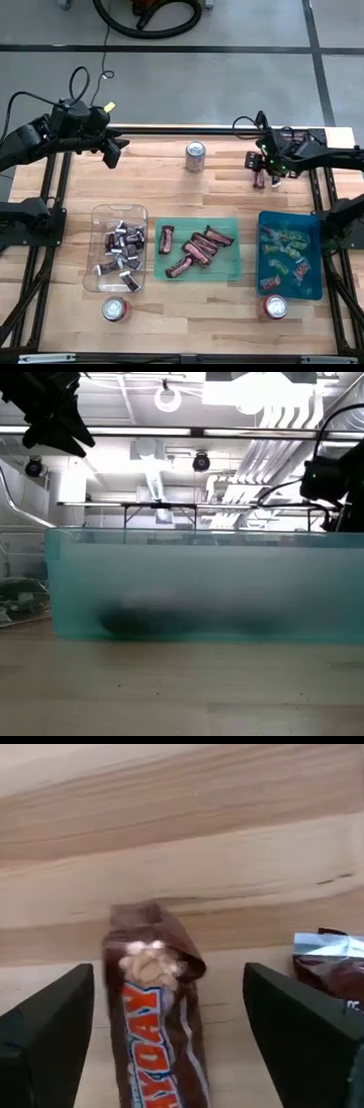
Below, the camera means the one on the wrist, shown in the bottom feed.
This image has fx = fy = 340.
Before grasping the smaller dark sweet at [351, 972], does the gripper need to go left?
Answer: no
